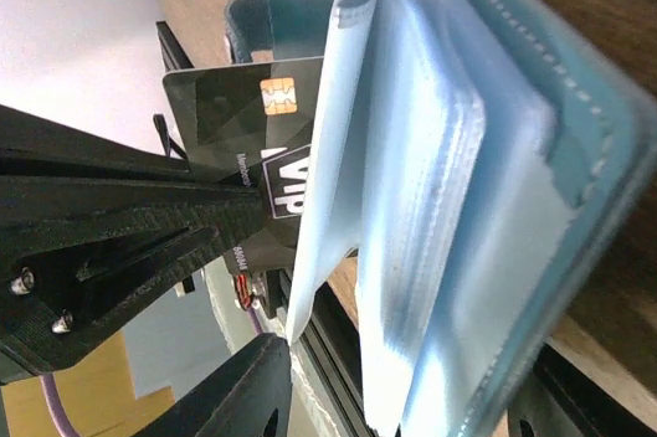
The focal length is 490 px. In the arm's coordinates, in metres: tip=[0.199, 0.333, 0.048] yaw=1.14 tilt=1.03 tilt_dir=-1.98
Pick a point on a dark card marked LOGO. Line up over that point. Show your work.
Dark card marked LOGO: pixel (285, 165)
Going straight down, the gripper lands at: (399, 362)
Gap right in the image ≈ -0.064 m
Gap up in the image ≈ 0.018 m
Image right, in the arm's axes = (cos(yaw), sin(yaw)) = (cos(1.14), sin(1.14)) = (0.418, 0.909)
Image up, in the arm's axes = (-sin(yaw), cos(yaw)) = (-0.909, 0.418)
Move = gap right × image right + gap up × image up = -0.064 × (0.418, 0.909) + 0.018 × (-0.909, 0.418) = (-0.043, -0.051) m
New position = tip + move = (0.199, 0.333) + (-0.043, -0.051) = (0.156, 0.282) m
Length of the move = √((-0.043)² + (-0.051)²) = 0.067 m
Lined up before moving (within 0.02 m)? 0.067 ≥ 0.02, so no
